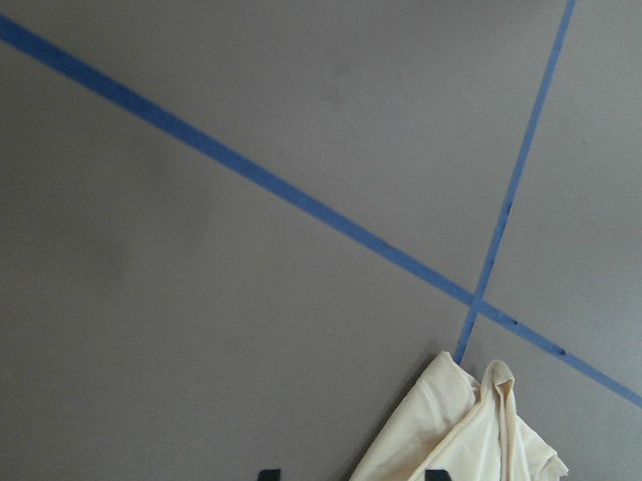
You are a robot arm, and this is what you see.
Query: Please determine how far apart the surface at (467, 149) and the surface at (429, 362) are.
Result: Roughly 15.8 centimeters in a straight line.
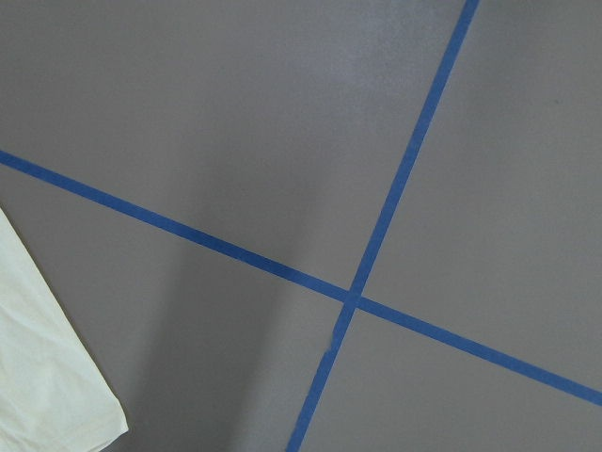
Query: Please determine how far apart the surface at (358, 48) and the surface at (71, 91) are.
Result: Roughly 23.6 centimeters in a straight line.
